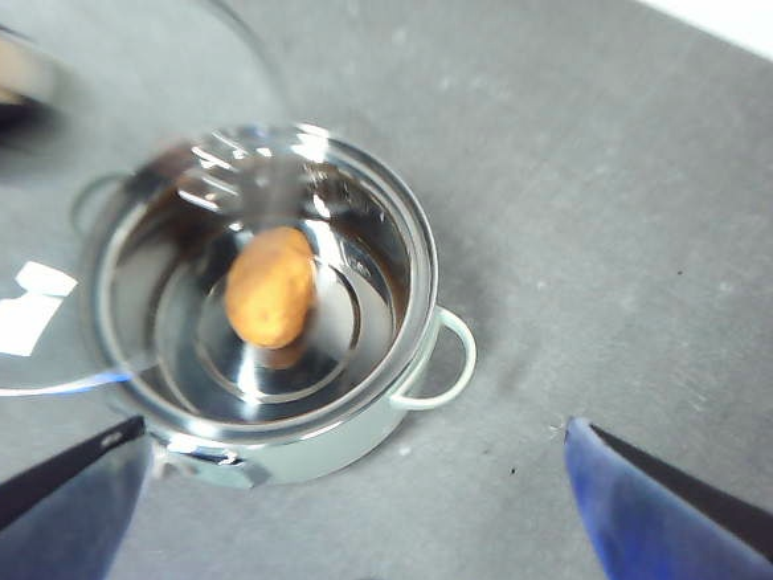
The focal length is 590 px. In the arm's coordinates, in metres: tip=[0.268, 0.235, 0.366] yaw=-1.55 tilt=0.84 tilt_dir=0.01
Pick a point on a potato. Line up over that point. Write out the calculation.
Potato: at (272, 274)
Where the gripper would land: (349, 562)
Error right in the picture ≈ -0.058 m
Error up in the picture ≈ 0.179 m
Picture right, in the arm's axes = (cos(yaw), sin(yaw)) = (cos(-1.55), sin(-1.55)) = (0.021, -1.000)
Picture up, in the arm's axes = (-sin(yaw), cos(yaw)) = (1.000, 0.021)
Move = error right · picture right + error up · picture up = -0.058 · (0.021, -1.000) + 0.179 · (1.000, 0.021) = (0.178, 0.062) m
Target = tip + move = (0.268, 0.235) + (0.178, 0.062) = (0.446, 0.297) m
Distance to move = √(0.178² + 0.062²) = 0.188 m
Already lined up (within 0.02 m)? 0.188 ≥ 0.02, so no
